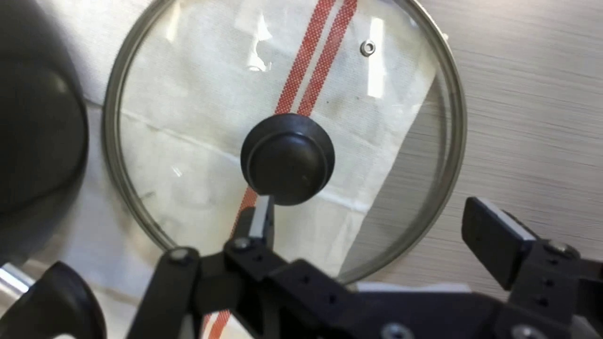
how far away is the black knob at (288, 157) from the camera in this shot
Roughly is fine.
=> 19 centimetres
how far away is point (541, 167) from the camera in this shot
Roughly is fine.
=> 27 centimetres
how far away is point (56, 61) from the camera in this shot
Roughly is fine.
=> 21 centimetres
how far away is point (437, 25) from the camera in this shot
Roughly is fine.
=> 23 centimetres
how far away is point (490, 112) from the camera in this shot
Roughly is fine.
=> 25 centimetres
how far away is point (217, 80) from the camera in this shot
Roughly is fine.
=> 24 centimetres
